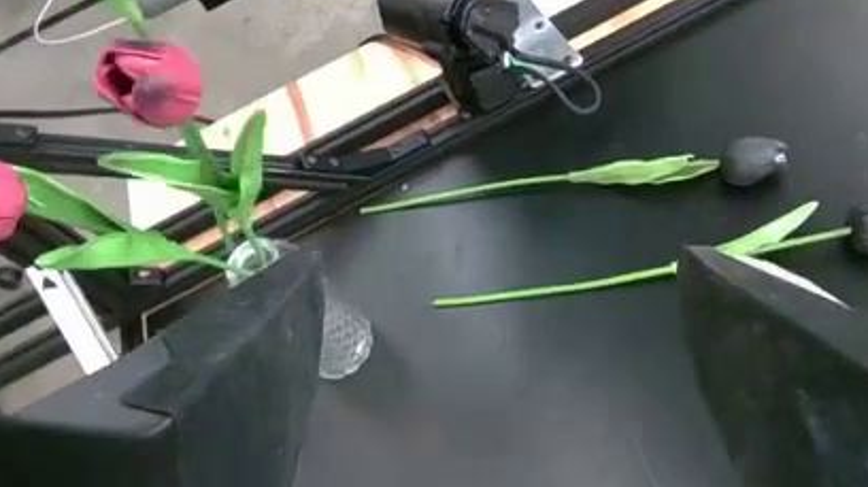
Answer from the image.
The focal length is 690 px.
the pink flower at (x=149, y=79) lateral displacement from the gripper axis - left by 0.125 metres
the pink flower at (x=149, y=79) ahead of fingertips along the gripper's axis - 0.158 metres
